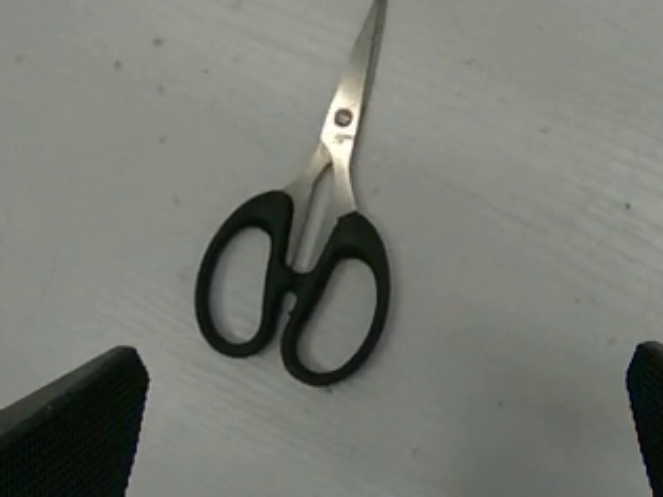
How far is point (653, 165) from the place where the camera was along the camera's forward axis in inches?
8.89

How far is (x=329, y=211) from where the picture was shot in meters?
0.25

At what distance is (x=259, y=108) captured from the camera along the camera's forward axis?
0.849ft

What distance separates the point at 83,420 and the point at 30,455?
0.058ft

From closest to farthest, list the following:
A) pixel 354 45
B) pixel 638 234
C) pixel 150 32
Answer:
pixel 638 234
pixel 354 45
pixel 150 32

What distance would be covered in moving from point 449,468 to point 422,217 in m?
0.07

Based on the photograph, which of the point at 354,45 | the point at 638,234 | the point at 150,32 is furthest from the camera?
the point at 150,32

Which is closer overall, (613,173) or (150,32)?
(613,173)

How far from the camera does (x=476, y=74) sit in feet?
0.79

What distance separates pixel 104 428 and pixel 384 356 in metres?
0.12

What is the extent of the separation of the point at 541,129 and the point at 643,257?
4.6 centimetres

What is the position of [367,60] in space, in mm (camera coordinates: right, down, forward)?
(11, -57, 249)

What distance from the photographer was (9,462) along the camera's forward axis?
0.10 meters

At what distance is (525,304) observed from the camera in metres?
0.23

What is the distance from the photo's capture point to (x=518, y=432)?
0.753ft

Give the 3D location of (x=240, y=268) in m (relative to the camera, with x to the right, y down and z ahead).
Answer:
(-0.027, 0.006, 0.255)

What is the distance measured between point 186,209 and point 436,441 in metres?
0.10

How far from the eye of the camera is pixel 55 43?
0.920 ft

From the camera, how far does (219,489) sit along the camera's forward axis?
9.91 inches

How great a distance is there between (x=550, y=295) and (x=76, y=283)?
14.8 centimetres

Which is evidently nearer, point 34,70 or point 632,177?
point 632,177

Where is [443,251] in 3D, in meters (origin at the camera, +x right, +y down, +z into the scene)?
(0.033, 0.001, 0.240)

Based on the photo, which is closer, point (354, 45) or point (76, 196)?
point (354, 45)
